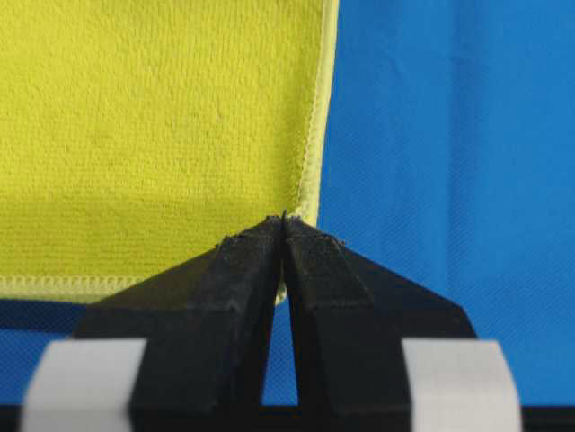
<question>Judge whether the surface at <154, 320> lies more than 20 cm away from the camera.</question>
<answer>no</answer>
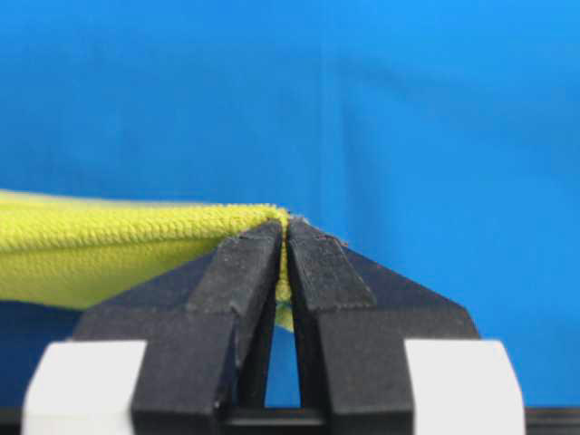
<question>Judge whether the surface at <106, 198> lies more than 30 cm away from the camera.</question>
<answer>no</answer>
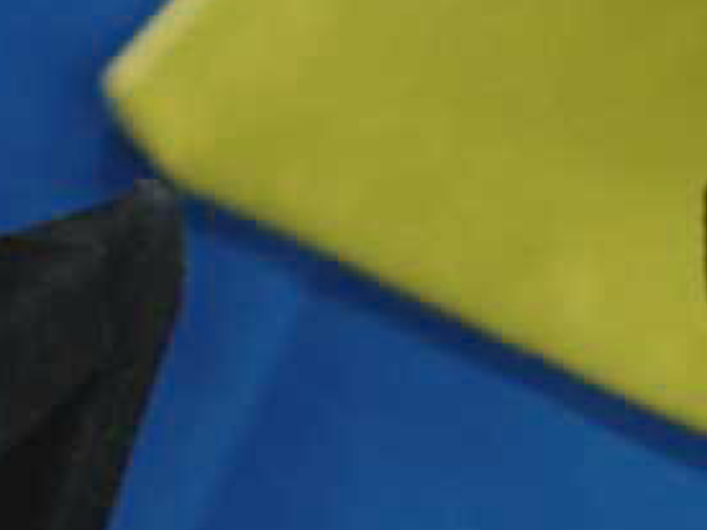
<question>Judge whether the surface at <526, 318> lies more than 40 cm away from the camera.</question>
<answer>no</answer>
